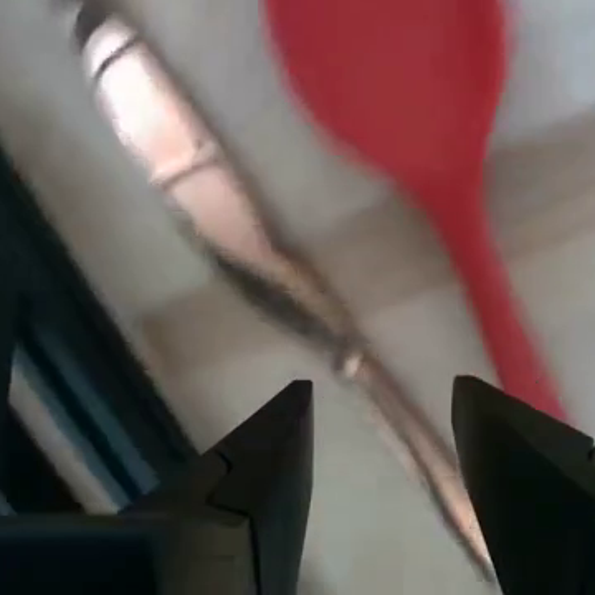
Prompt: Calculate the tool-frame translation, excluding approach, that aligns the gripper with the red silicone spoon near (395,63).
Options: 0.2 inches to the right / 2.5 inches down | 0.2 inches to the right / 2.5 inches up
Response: 0.2 inches to the right / 2.5 inches up

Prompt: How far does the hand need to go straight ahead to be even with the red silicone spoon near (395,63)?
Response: 1 inch

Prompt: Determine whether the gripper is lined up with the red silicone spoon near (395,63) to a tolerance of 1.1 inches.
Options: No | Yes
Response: No

